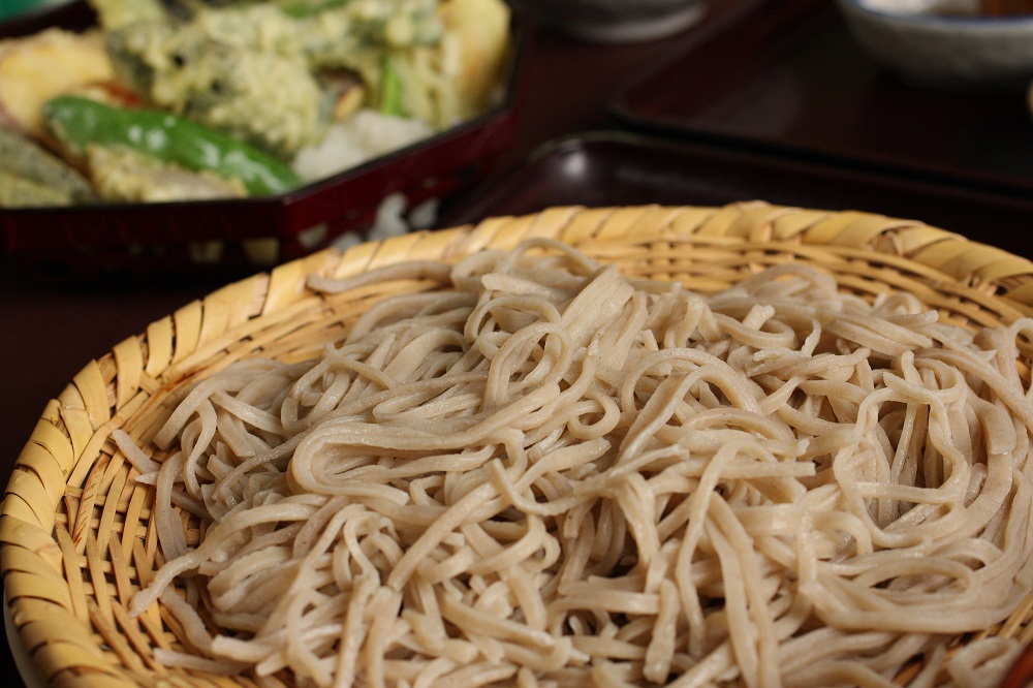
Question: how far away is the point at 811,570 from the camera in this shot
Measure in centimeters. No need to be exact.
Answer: Around 29 cm.

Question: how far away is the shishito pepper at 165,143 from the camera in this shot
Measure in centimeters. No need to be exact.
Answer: Around 44 cm.

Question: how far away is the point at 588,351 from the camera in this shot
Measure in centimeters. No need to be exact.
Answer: Around 32 cm.

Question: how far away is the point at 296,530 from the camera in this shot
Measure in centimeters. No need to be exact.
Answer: Around 31 cm.

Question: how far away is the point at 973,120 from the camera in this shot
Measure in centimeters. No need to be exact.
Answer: Around 50 cm.

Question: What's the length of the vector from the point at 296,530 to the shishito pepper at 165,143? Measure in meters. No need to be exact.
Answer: Around 0.17 m.

